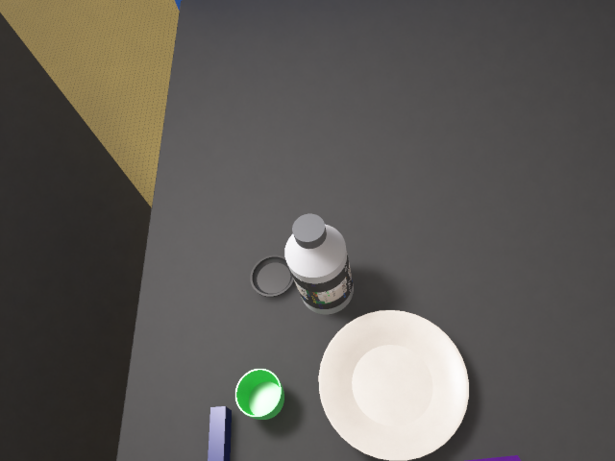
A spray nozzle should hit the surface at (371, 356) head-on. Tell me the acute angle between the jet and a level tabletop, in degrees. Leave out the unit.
89
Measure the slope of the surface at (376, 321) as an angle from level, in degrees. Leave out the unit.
31
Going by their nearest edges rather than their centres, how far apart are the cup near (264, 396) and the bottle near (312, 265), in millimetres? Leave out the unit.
84
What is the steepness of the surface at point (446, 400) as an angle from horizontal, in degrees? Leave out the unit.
31
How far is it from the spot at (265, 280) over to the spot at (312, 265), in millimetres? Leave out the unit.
131
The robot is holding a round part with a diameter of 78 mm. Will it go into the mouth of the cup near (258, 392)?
no
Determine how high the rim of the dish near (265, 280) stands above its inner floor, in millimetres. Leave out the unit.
7
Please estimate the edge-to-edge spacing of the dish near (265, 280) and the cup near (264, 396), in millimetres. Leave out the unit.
92
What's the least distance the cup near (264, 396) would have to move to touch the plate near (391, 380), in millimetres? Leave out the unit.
35
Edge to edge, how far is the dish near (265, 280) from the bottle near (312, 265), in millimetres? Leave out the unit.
8
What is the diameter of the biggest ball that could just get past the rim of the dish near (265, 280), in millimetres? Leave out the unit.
48
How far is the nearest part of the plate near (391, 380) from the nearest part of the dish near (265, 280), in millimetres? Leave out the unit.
82
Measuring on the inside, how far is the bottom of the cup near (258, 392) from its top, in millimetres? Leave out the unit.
32
